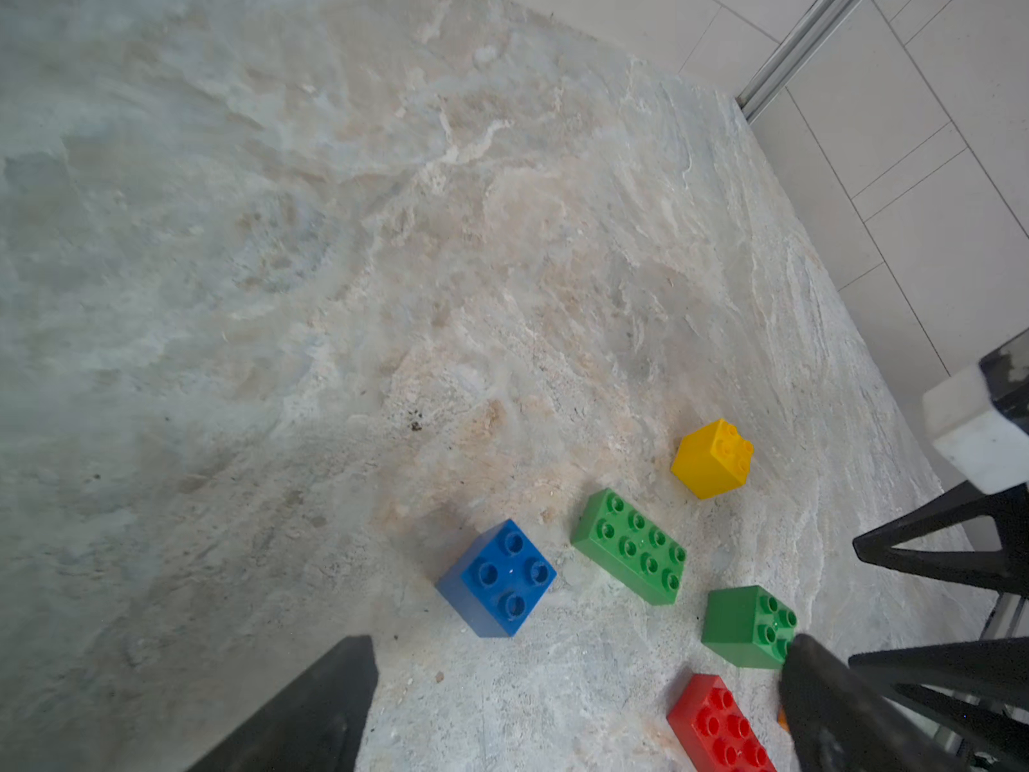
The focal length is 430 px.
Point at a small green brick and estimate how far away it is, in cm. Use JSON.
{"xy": [617, 537], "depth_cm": 22.8}
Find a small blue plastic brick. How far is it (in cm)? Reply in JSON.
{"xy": [493, 585], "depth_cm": 16.4}
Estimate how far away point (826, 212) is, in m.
0.624
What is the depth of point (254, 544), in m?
0.164
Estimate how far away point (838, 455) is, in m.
0.418
